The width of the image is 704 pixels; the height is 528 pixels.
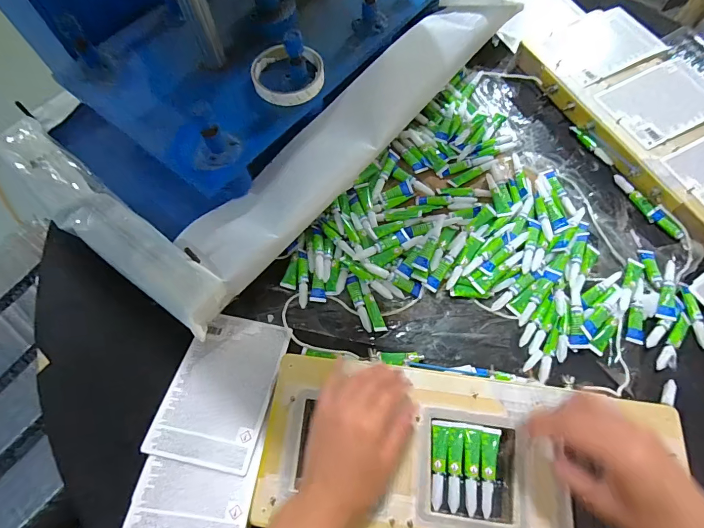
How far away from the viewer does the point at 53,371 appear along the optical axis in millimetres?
479

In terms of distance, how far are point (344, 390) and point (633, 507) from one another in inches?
9.00

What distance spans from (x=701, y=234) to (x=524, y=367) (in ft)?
0.981

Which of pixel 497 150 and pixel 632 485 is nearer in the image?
pixel 632 485

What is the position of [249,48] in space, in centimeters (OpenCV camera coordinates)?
(-13.6, -28.7, 52.0)

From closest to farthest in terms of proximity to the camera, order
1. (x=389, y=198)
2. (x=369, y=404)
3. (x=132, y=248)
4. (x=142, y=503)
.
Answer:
(x=369, y=404) → (x=142, y=503) → (x=132, y=248) → (x=389, y=198)

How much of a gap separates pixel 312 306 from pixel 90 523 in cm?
33.0

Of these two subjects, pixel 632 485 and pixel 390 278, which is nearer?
pixel 632 485

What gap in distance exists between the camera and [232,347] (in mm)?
471

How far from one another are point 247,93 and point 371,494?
0.457 metres

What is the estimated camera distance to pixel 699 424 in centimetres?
44.3

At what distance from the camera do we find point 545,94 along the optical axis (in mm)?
629

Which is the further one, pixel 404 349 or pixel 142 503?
pixel 404 349

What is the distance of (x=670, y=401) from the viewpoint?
0.447 meters

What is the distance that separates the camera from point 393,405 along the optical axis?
0.354m

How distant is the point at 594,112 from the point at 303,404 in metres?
0.579

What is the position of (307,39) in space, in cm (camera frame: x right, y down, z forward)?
(-6.0, -30.2, 52.6)

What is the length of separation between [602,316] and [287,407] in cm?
38.5

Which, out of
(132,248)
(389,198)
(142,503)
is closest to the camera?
(142,503)

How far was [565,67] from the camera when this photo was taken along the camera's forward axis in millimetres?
615

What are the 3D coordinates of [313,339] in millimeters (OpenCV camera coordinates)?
(-48, 94, 487)

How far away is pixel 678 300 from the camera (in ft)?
1.600

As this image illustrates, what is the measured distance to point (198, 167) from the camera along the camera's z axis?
0.430 m
